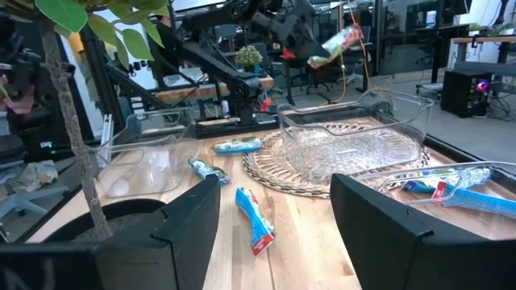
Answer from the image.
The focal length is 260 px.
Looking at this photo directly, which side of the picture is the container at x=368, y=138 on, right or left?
Right.

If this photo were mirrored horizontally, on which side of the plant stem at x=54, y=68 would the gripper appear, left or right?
Left.

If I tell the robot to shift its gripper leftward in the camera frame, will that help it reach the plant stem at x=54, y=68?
Yes.

